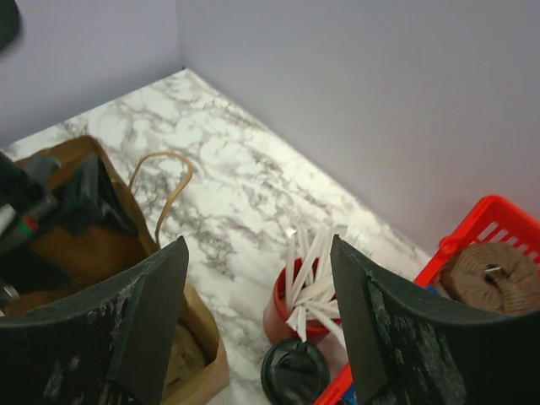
- Which side would I find the red cup on relative to my fingers, left or right?
- right
- Please tell me the depth of the red cup as seen from the camera.
- about 45.4 centimetres
